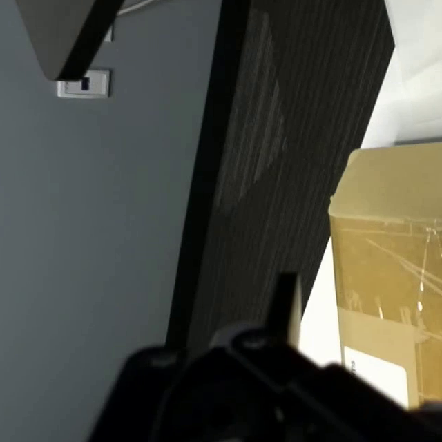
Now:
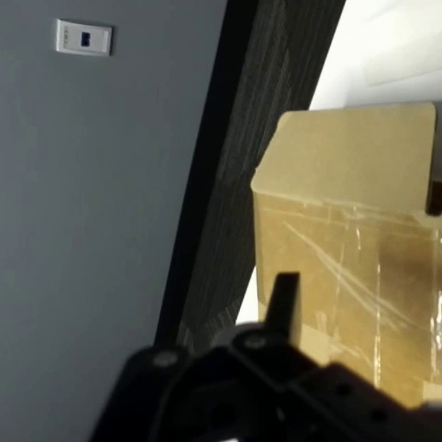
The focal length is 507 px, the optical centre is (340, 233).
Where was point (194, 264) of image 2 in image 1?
[195, 292]
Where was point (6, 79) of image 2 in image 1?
[10, 126]
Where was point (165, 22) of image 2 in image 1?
[159, 61]
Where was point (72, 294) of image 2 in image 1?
[79, 331]
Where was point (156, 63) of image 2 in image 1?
[151, 100]
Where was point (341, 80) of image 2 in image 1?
[391, 119]
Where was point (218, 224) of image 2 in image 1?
[218, 251]
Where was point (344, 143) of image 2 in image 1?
[418, 174]
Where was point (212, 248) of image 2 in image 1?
[213, 275]
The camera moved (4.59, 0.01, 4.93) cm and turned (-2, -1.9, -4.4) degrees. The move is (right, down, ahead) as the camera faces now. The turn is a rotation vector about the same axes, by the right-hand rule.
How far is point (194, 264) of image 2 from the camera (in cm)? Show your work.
In image 1: (195, 292)
Lens distortion: small
Corrected for the turn = (195, 292) rotated by (2, 1.9, 4.4) degrees = (210, 263)
Shift in x = 210 - 194 = 16 px
Pixels from centre = 210 - 340 = -130 px
Depth = (focal length × move right - pixels from centre × move ahead) / shift = (507 × 4.59 - (-130) × 4.93) / 16 = (2327.13 - (-640.9)) / 16 = 2968.03 / 16 = 185.5 cm
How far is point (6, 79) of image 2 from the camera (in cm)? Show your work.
In image 1: (10, 126)
Lens distortion: small
Corrected for the turn = (10, 126) rotated by (2, 1.9, 4.4) degrees = (40, 86)
Shift in x = 40 - 6 = 34 px
Pixels from centre = 40 - 340 = -300 px
Depth = (focal length × move right - pixels from centre × move ahead) / shift = (507 × 4.59 - (-300) × 4.93) / 34 = (2327.13 - (-1479)) / 34 = 3806.13 / 34 = 111.9 cm
